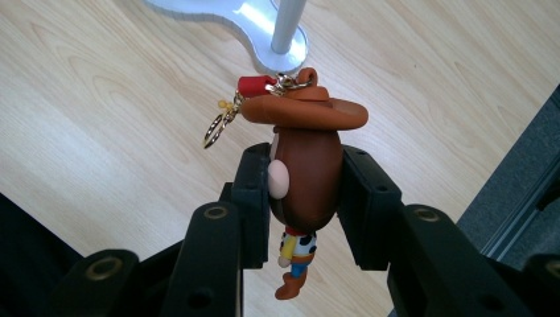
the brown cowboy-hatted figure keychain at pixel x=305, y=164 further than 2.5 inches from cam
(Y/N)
Y
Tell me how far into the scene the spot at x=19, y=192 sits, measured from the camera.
10.8 inches
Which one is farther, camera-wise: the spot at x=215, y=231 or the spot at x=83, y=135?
the spot at x=83, y=135
